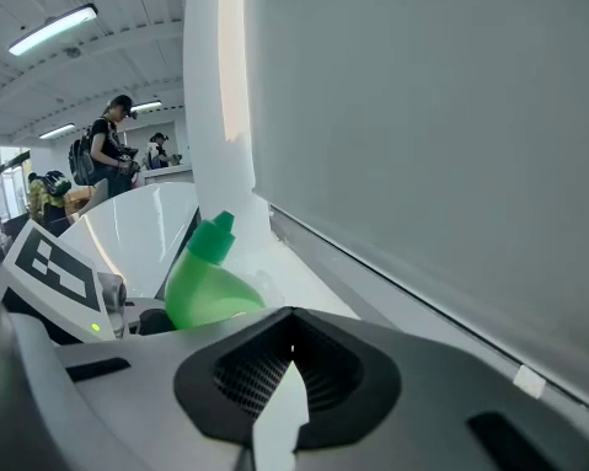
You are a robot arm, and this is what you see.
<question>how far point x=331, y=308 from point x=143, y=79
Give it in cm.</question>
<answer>About 479.5 centimetres.</answer>
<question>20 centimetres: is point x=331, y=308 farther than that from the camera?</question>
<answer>Yes.</answer>
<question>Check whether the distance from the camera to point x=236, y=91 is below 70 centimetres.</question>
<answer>Yes.</answer>
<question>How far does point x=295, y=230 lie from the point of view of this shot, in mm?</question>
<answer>About 618 millimetres.</answer>
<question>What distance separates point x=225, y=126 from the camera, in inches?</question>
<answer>About 17.1 inches.</answer>
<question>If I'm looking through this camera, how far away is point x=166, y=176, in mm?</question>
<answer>About 1188 millimetres.</answer>
